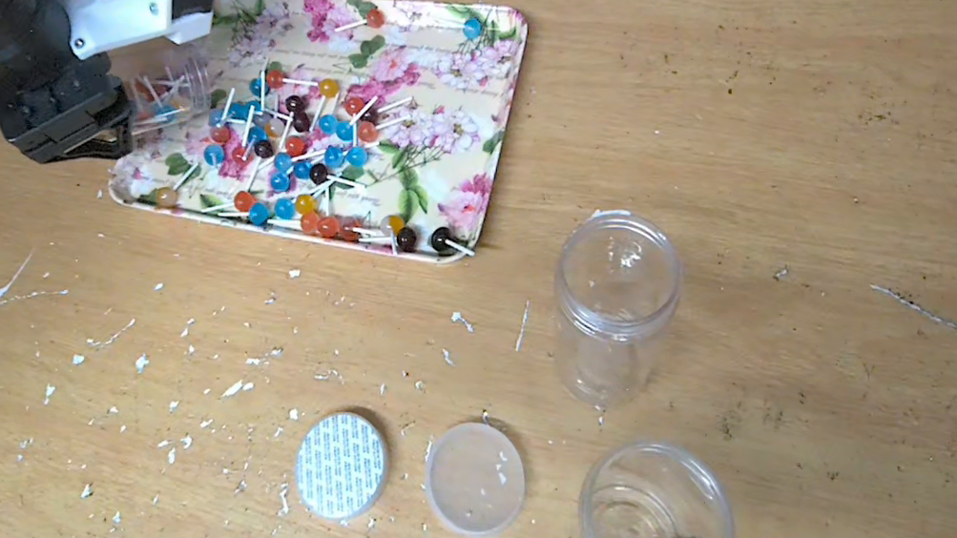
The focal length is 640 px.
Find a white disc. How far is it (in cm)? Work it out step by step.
Position in the image: (343, 464)
Edges: (298, 454), (385, 479)
Size in pixels = √((385 − 298)² + (479 − 454)²) = 91 px
Real size ≈ 5.4 cm
Depth = focal length × real size / size in pixels = 640 × 5.4 / 91 = 38.0 cm
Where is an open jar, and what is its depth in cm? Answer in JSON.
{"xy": [644, 492], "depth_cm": 33.9}
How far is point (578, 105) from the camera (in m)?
0.459
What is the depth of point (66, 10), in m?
0.372
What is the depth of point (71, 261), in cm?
49.0
